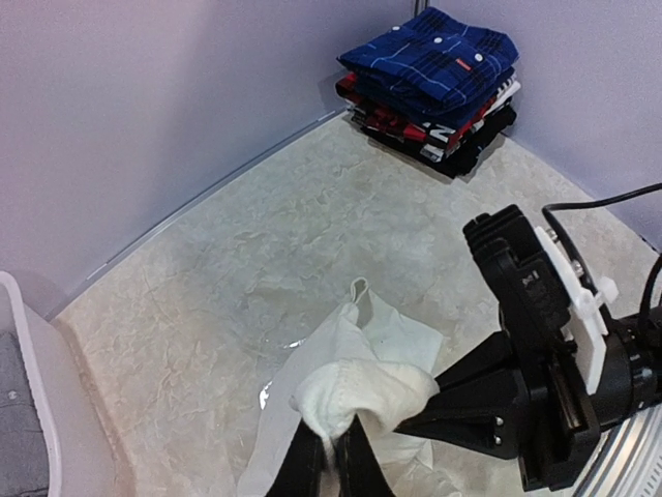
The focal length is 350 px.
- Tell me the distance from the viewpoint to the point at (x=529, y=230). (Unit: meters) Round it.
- About 0.11 meters.
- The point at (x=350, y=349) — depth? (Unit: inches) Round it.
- About 5 inches.
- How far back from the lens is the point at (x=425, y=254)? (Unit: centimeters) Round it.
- About 49 centimeters.
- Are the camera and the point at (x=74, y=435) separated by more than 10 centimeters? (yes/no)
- Yes.
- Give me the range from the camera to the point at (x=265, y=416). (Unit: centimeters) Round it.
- About 37 centimeters.
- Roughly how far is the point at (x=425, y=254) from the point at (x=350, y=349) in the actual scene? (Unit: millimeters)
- About 397 millimeters.
